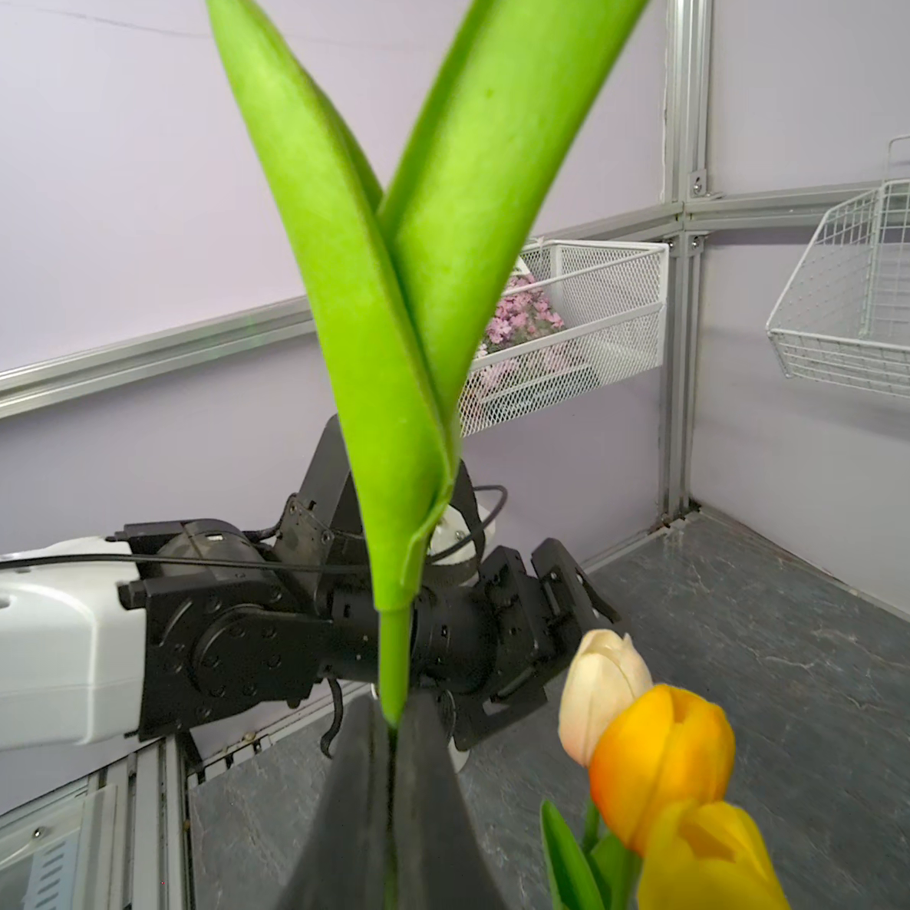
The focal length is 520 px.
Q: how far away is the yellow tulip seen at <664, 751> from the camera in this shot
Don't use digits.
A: fourteen centimetres
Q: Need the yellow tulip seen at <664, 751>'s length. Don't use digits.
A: four centimetres
